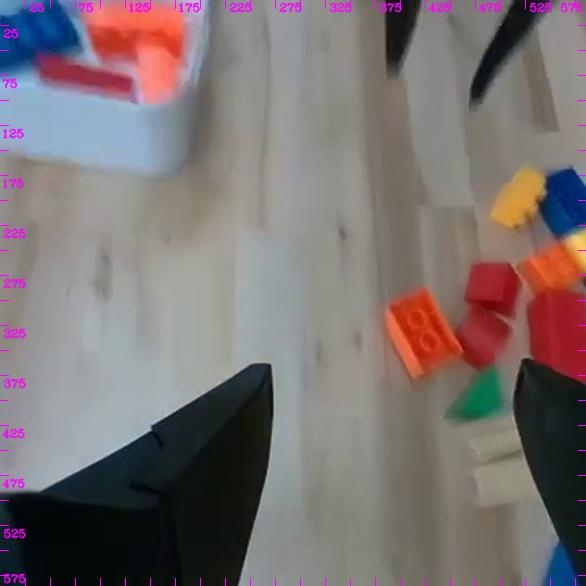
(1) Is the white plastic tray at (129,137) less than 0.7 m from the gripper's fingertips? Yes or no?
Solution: Yes.
